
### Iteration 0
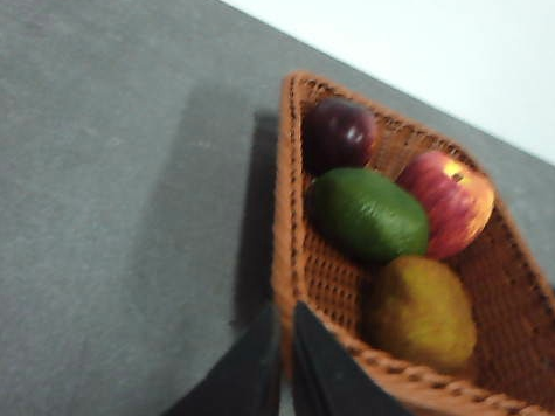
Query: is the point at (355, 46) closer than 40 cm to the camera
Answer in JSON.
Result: {"result": false}
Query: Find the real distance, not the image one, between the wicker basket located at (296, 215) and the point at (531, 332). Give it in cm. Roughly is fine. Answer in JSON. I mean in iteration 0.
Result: {"result_cm": 17}
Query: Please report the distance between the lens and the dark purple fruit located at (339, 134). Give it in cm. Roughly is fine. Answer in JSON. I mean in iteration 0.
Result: {"result_cm": 39}

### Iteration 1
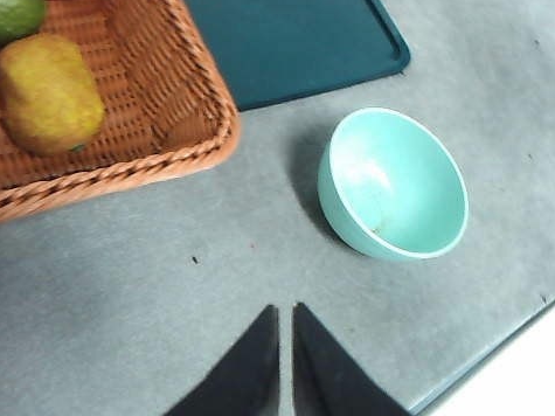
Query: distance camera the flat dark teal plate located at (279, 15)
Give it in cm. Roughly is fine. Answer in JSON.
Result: {"result_cm": 47}
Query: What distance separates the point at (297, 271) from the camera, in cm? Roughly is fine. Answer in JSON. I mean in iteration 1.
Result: {"result_cm": 38}

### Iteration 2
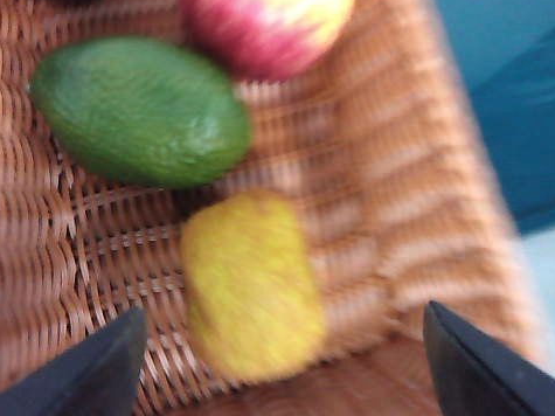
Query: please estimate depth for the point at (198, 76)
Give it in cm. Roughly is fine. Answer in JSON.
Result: {"result_cm": 19}
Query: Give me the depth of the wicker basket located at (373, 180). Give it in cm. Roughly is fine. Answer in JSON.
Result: {"result_cm": 24}
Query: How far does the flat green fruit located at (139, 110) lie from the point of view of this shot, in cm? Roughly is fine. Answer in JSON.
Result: {"result_cm": 19}
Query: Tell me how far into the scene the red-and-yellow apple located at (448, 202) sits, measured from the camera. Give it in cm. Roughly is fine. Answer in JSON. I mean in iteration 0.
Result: {"result_cm": 36}
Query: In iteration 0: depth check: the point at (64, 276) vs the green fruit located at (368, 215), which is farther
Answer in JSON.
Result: {"result": "green fruit located at (368, 215)"}
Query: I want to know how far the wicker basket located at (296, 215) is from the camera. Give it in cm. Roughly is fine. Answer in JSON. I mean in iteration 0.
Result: {"result_cm": 27}
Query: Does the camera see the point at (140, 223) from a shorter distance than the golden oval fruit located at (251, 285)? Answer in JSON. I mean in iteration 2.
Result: {"result": false}
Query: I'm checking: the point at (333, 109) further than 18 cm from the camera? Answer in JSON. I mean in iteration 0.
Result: {"result": true}
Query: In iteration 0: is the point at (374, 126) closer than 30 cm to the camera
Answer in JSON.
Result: {"result": false}
